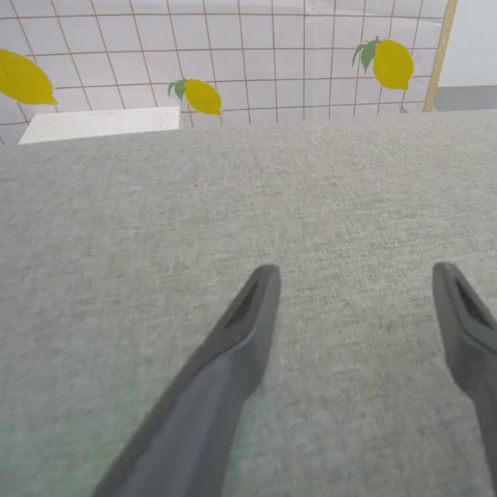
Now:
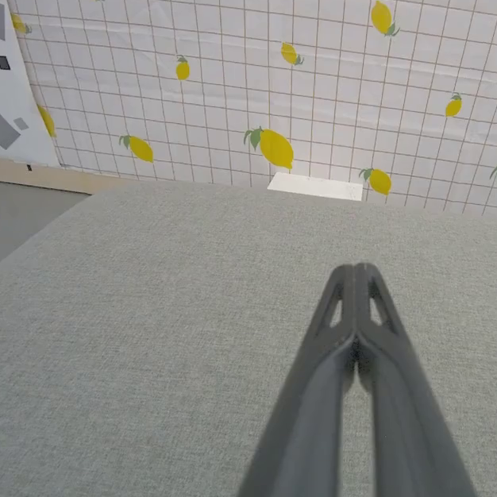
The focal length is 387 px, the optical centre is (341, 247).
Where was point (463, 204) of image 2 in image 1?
[326, 108]
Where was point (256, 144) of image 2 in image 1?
out of view
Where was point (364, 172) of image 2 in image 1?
[174, 87]
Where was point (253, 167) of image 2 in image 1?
out of view
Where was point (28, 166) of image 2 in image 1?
out of view
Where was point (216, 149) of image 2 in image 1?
out of view
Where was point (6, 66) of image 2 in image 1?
out of view
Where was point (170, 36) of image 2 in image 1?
out of view
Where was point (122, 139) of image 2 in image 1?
out of view
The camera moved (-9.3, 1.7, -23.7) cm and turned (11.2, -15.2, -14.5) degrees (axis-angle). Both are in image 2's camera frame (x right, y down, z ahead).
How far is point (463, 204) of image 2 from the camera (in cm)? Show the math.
Match in image 1: (326, 108)
Lens distortion: small
Corrected for the turn = (326, 108) rotated by (-11.2, 15.2, 14.5) degrees = (453, 199)
Parallax in x = 453 - 463 = -10 px
Pixels from centre = 453 - 341 = 112 px
Depth = (focal length × move right - pixels from centre × move ahead) / parallax = (387 × (-9.3) - 112 × (-23.7)) / (-10) = (-3599.1 - (-2654.4)) / (-10) = -944.7 / (-10) = 94.5 cm
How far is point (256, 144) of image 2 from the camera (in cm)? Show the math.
Match in image 1: out of view, so can't triangulate
Estimated depth ≈ 93.2 cm
